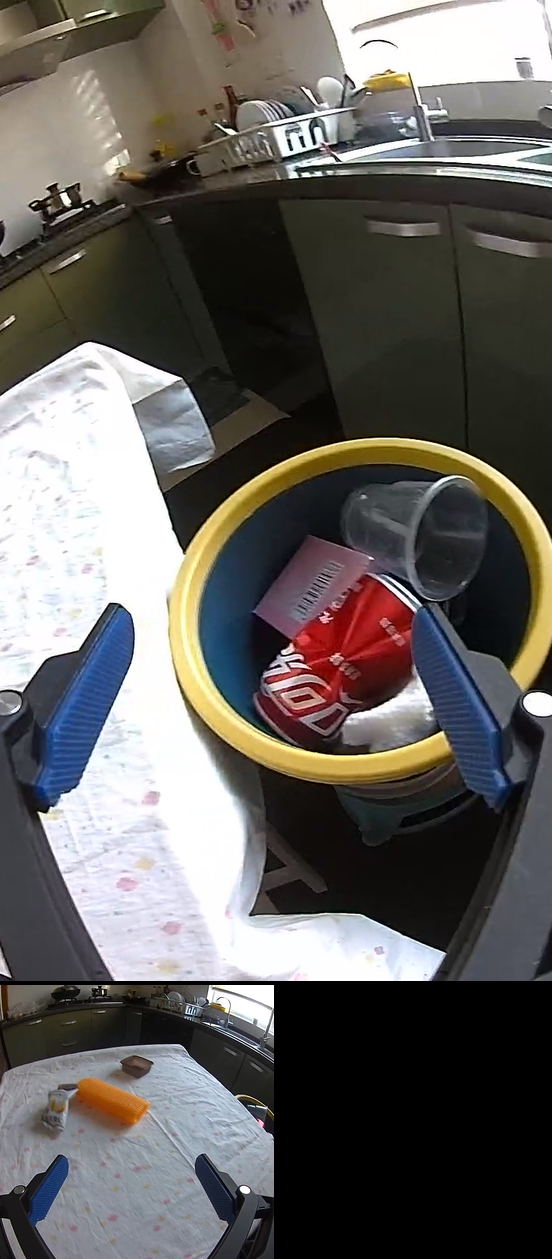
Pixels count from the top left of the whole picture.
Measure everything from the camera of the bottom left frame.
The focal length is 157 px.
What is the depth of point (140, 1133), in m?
0.251
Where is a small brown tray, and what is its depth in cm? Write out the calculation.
Pixel: (137, 1065)
Edge pixels: (121, 1059), (149, 1071)
Size in pixels = sqrt((149 - 121)^2 + (1071 - 1059)^2) = 30 px
Real size: about 7.5 cm
Distance = focal length * real size / size in pixels = 157 * 7.5 / 30 = 39.2 cm
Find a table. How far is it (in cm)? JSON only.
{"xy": [131, 1213], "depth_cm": 16.0}
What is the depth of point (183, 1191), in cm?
18.4
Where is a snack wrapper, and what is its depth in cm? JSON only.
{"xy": [56, 1109], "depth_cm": 23.8}
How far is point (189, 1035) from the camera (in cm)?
94.2
